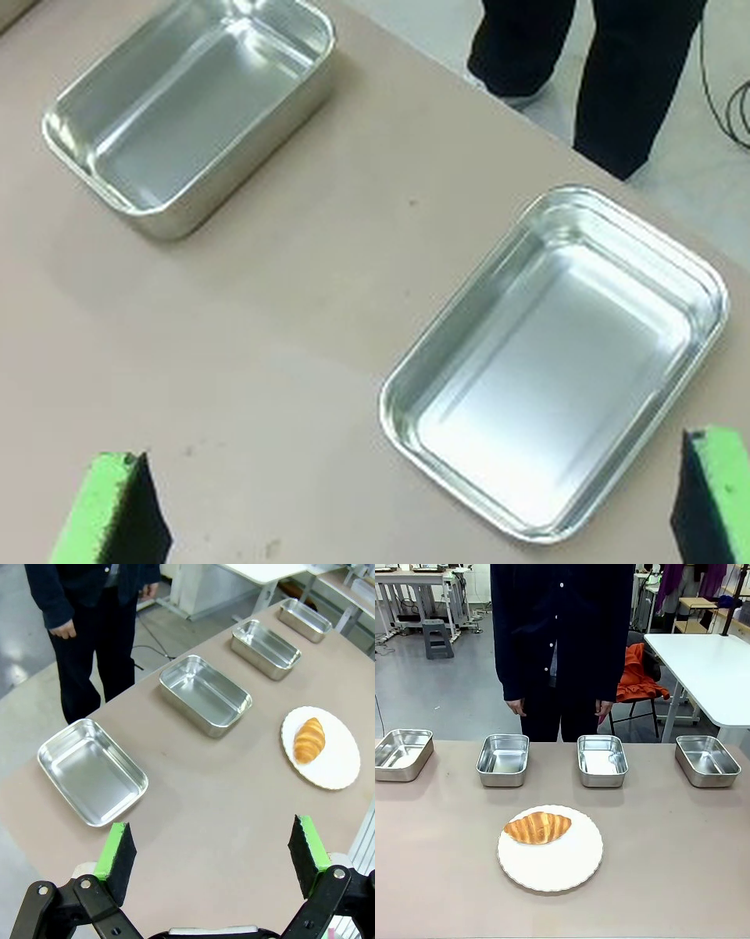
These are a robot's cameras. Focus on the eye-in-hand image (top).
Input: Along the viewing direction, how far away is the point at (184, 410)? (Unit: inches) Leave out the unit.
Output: 21.0
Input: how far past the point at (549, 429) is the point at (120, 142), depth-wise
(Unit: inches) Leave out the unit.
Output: 4.3
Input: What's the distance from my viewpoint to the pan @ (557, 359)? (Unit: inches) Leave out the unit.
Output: 20.6
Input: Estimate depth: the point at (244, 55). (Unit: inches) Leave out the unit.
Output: 24.9
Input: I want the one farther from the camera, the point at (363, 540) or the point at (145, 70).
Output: point at (145, 70)
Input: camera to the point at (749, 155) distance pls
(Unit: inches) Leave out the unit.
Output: 61.1
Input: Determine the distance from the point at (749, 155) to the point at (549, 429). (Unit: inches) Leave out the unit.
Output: 48.9
